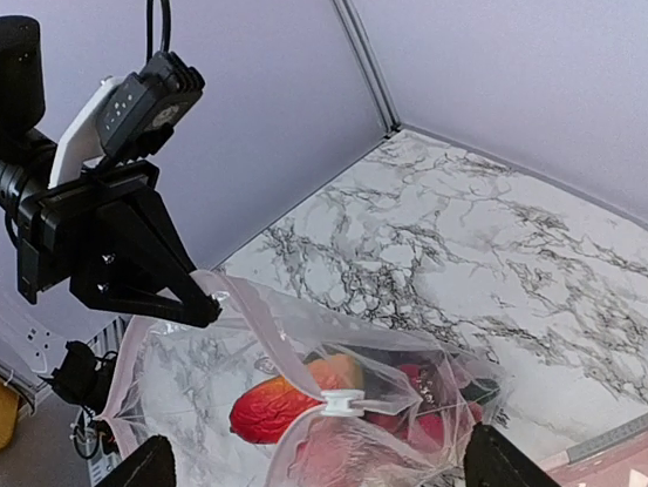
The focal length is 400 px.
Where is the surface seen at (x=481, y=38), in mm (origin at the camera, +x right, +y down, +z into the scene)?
(235, -306, 521)

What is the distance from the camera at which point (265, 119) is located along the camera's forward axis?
29.56 inches

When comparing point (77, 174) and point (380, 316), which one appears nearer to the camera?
point (77, 174)

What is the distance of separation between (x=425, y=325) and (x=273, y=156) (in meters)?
0.471

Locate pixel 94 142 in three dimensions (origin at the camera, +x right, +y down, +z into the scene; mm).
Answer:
(-118, -53, 182)

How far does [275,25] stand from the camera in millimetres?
686

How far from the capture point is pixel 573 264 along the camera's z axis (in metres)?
0.439

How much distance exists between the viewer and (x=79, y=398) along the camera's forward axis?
0.510m

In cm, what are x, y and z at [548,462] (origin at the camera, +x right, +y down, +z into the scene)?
(17.1, 16.3, 24.2)

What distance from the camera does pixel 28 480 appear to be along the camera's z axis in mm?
528

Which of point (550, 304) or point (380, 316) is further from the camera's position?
point (380, 316)

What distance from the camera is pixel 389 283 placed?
0.547 meters

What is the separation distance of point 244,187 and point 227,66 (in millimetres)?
238

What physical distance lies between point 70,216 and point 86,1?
0.575 m

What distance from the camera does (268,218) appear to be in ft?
2.732

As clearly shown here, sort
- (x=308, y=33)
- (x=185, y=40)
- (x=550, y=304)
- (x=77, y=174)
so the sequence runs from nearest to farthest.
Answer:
(x=77, y=174) < (x=550, y=304) < (x=185, y=40) < (x=308, y=33)

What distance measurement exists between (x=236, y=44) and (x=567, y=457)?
29.81 inches

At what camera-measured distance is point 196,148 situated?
27.73 inches

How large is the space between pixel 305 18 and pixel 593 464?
81.5cm

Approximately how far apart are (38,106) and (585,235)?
1.915 ft

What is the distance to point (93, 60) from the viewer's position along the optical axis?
0.549m

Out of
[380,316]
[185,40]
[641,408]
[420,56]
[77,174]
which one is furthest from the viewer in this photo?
[420,56]

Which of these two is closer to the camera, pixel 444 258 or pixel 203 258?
pixel 444 258
